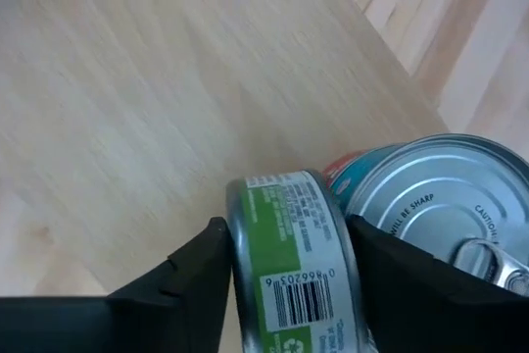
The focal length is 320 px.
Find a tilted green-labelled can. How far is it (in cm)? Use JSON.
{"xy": [292, 260], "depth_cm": 8.4}
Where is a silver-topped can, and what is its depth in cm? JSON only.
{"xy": [456, 212], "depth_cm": 11.3}
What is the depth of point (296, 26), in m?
0.166
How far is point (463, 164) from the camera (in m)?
0.113
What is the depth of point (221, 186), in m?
0.164
